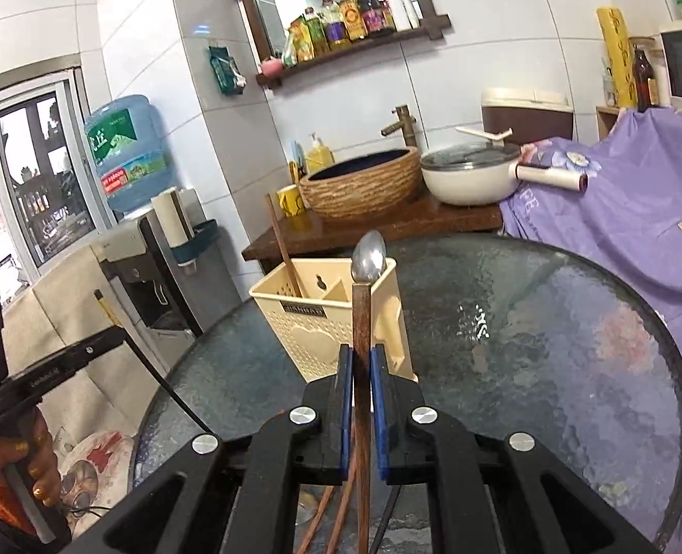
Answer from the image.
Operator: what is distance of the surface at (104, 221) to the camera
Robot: 100 centimeters
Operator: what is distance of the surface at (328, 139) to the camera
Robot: 120 centimeters
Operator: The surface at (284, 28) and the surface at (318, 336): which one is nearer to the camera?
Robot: the surface at (318, 336)
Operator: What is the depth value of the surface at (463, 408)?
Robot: 30 centimeters
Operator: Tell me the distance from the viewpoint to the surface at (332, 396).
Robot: 9 centimeters
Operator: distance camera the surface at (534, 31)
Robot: 70 centimeters
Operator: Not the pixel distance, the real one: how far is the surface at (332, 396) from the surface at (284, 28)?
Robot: 141 centimeters
